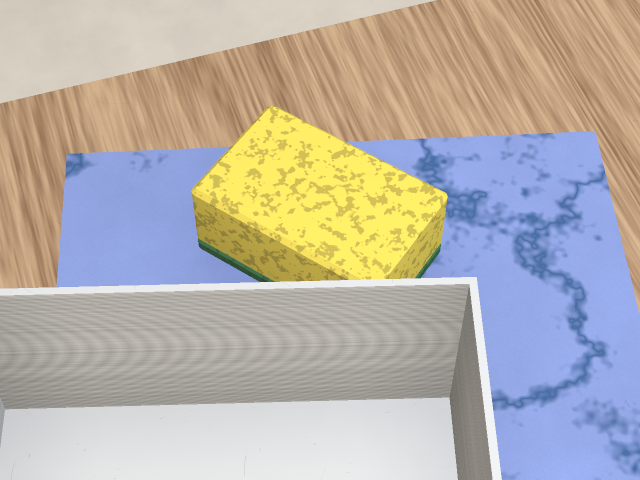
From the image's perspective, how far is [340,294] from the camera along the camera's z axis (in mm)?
440

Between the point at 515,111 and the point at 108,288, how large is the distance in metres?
0.24

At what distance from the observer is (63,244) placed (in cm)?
55.0

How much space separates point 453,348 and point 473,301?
4.4 cm

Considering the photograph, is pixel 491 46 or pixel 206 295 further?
pixel 491 46

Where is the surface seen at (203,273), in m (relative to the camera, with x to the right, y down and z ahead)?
(-0.050, 0.014, 0.541)

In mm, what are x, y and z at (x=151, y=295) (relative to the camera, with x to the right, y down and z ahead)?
(-58, 19, 437)

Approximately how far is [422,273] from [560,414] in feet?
0.28

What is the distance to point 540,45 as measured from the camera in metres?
0.62

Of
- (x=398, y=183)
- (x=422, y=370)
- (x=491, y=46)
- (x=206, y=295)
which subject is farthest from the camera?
(x=491, y=46)

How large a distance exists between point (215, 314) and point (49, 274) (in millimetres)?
124

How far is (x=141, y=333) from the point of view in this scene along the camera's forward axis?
1.498ft

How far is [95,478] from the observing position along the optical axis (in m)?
0.48

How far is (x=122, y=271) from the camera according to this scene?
0.54m

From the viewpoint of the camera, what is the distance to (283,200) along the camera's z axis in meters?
0.51

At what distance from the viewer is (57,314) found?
44.5cm

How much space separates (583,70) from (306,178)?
0.17m

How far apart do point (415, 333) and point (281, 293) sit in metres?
0.06

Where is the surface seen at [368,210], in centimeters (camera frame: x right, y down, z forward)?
(2.0, -1.2, 51.0)

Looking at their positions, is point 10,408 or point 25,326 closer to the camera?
point 25,326

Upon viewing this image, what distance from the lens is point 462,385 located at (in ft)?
1.51

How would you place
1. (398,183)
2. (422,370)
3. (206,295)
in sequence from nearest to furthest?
(206,295) → (422,370) → (398,183)

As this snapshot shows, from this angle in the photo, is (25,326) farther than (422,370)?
No
